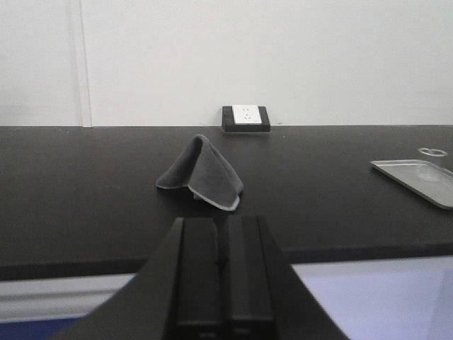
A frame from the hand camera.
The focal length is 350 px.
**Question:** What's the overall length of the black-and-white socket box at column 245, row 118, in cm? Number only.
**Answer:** 14.7

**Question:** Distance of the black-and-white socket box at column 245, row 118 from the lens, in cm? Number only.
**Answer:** 109.9

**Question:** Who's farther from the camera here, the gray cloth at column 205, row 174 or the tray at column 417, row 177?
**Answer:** tray

